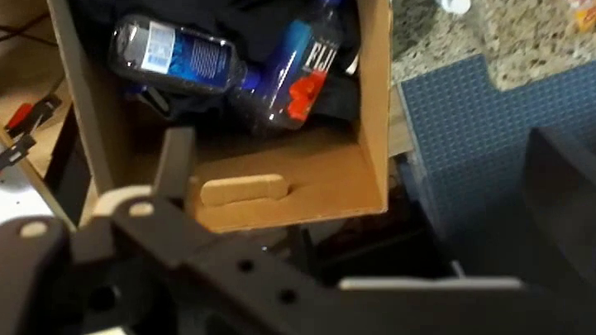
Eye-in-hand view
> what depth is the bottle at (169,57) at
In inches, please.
25.0 inches
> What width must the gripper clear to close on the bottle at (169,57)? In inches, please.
2.8 inches
